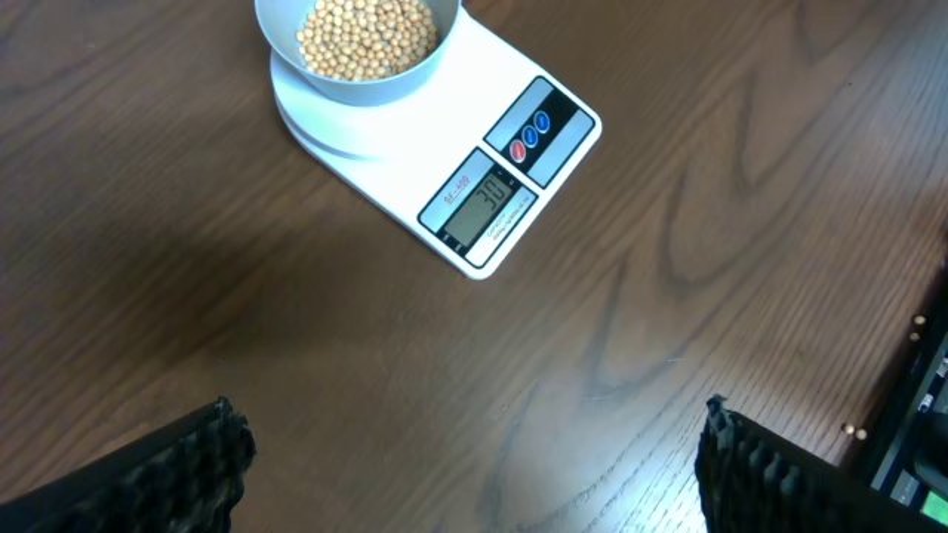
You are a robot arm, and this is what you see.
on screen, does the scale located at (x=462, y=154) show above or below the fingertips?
above
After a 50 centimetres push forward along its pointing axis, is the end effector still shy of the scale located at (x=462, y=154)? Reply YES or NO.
NO
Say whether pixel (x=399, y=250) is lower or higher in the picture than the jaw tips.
higher
